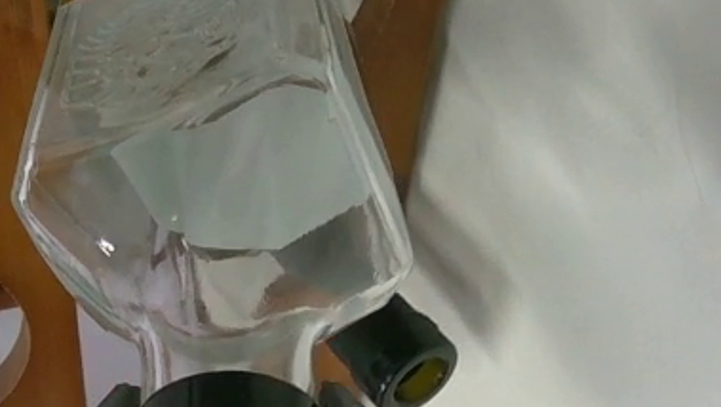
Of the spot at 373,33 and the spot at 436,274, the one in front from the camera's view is the spot at 373,33.
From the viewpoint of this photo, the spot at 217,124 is 14.9 cm away.
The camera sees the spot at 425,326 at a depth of 24.4 cm.
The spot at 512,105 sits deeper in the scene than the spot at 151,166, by 8.9 cm.
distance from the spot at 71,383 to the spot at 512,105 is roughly 15.7 cm
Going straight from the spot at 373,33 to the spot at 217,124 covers 10.4 cm.
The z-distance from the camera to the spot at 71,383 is 24.9 cm.
